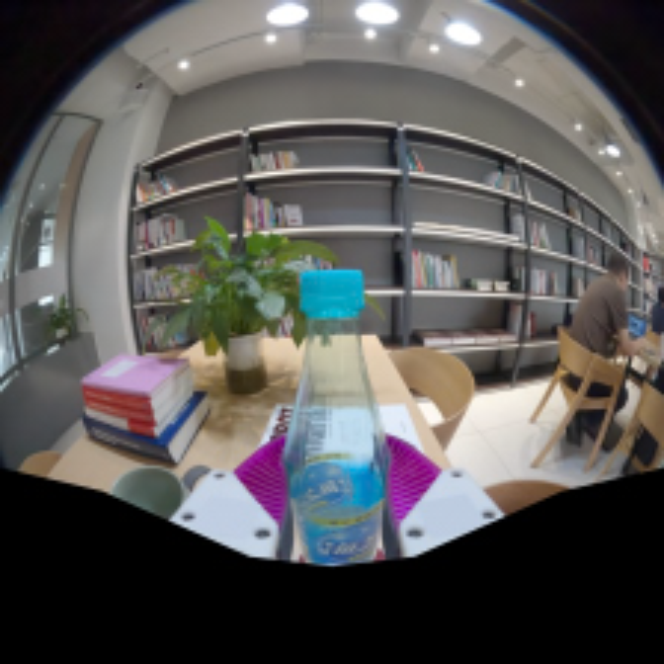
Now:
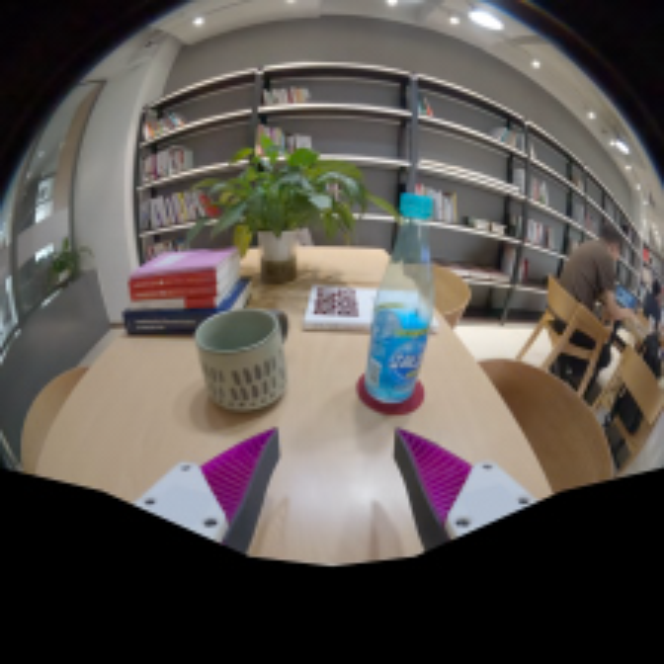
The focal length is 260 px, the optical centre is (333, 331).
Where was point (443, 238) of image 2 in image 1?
[445, 306]
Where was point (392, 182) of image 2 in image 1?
[388, 251]
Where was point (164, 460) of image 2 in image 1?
out of view
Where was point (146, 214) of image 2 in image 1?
[140, 285]
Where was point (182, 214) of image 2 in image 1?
[175, 289]
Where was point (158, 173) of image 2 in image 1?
[150, 242]
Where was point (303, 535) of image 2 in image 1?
out of view
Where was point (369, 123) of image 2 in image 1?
[359, 187]
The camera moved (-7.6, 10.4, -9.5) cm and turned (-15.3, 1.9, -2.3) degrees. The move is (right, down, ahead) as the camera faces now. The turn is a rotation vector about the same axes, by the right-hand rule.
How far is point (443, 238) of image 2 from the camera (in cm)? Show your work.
Same point in image 1: (445, 306)
Lens distortion: too large to triangulate
Depth ≈ 197.4 cm
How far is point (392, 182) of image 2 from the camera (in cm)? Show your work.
Same point in image 1: (388, 251)
Lens distortion: too large to triangulate
Depth ≈ 174.5 cm
